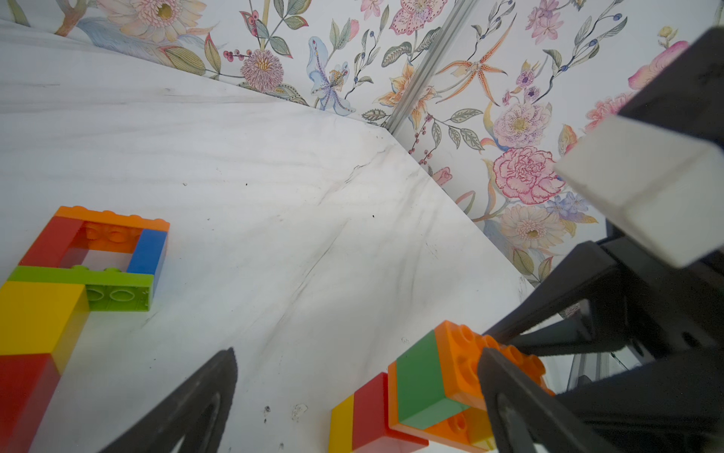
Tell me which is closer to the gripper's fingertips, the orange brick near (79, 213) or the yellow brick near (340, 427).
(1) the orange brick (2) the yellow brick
(2)
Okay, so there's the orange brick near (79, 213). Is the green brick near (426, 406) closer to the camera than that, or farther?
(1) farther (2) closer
(2)
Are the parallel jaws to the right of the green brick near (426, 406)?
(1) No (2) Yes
(1)
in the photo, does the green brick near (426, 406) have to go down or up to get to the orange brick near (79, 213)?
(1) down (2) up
(2)
